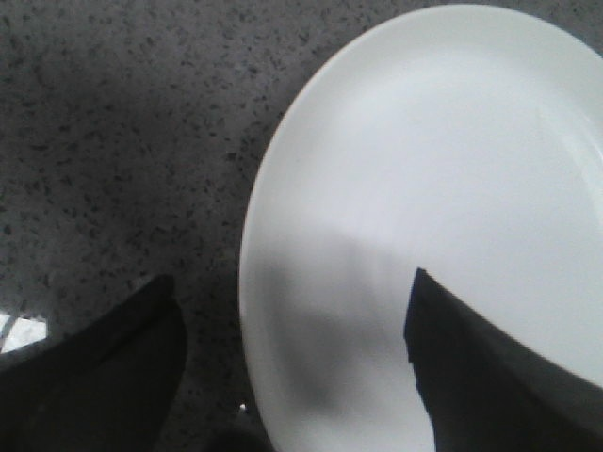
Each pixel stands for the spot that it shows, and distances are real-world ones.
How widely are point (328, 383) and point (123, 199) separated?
0.277ft

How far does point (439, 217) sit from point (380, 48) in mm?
63

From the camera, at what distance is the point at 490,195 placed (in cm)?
17.6

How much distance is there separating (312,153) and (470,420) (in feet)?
0.28

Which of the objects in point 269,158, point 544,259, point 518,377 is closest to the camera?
point 518,377

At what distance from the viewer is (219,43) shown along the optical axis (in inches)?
5.91

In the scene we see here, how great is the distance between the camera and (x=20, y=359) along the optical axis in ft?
0.40

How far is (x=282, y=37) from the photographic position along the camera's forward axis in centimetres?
15.8

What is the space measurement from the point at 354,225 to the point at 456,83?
0.219 feet

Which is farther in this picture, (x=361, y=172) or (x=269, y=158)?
(x=361, y=172)

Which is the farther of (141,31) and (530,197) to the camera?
(530,197)

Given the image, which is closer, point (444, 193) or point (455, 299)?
point (455, 299)

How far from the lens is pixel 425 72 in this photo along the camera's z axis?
0.536ft

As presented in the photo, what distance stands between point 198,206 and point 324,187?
0.04 metres

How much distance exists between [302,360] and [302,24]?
0.367ft

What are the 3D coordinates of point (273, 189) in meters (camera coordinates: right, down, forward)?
(-0.008, -0.004, 0.131)

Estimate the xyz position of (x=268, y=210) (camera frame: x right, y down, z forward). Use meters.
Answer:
(-0.010, 0.001, 0.130)

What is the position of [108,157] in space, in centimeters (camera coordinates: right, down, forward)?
(-5.6, -1.4, 13.5)

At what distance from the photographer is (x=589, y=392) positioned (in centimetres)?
6.9

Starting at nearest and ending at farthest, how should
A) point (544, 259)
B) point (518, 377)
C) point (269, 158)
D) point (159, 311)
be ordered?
1. point (518, 377)
2. point (159, 311)
3. point (269, 158)
4. point (544, 259)

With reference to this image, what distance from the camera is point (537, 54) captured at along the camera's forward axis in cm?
17.4

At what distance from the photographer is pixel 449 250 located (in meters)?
0.17

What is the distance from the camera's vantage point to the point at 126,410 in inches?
3.41
